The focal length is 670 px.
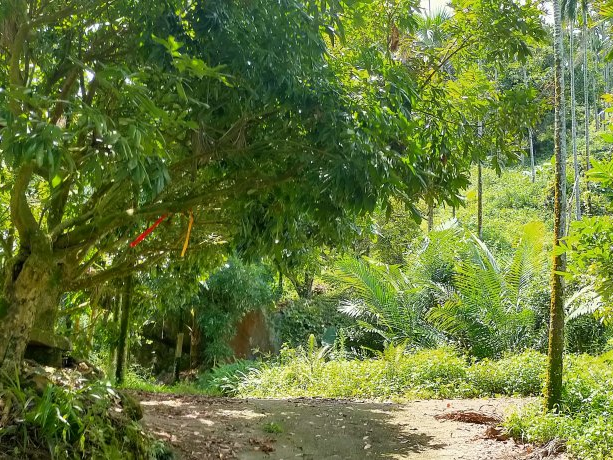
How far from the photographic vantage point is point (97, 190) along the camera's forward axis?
19.7 feet

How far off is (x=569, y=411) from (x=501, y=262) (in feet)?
27.4

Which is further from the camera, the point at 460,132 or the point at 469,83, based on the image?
the point at 469,83

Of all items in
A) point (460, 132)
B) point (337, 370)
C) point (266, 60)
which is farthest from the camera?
point (337, 370)

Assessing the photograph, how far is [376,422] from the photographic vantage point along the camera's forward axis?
29.3 ft

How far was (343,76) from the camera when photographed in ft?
19.9

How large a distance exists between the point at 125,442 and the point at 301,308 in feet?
48.4

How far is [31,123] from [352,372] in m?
10.3

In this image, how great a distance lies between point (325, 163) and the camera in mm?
4910

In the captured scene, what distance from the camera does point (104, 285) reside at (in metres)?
9.83

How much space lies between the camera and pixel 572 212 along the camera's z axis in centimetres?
1984

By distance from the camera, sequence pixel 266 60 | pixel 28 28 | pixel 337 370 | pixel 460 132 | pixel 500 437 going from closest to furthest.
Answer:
pixel 266 60 < pixel 28 28 < pixel 460 132 < pixel 500 437 < pixel 337 370

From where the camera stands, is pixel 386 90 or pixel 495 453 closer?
pixel 386 90

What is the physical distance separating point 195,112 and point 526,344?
10121 millimetres

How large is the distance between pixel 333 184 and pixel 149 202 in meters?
1.86

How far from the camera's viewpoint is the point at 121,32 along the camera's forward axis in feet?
19.0

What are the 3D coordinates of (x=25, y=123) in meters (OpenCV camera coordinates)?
(-1.38, -0.53, 3.44)

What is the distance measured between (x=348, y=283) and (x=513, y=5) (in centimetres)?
974

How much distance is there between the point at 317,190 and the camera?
510 centimetres

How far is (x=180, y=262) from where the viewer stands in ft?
30.2

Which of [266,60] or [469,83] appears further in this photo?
[469,83]

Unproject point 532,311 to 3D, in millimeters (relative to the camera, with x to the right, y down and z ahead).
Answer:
(4513, 1630, 12995)

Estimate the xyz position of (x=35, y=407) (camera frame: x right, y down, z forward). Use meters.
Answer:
(-1.95, 1.28, 5.03)
